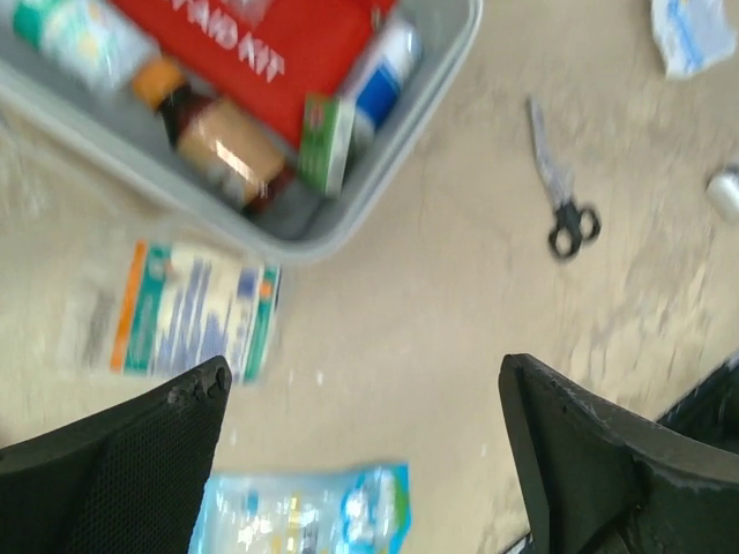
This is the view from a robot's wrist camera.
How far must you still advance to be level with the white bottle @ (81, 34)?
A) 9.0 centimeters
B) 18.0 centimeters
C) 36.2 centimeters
B) 18.0 centimeters
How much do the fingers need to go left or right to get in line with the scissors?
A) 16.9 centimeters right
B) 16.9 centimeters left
A) 16.9 centimeters right
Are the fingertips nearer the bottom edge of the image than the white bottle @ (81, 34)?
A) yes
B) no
A) yes
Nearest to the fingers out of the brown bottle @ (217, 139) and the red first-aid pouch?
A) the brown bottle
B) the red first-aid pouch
A) the brown bottle
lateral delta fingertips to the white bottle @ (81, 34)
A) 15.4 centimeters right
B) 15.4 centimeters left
B) 15.4 centimeters left
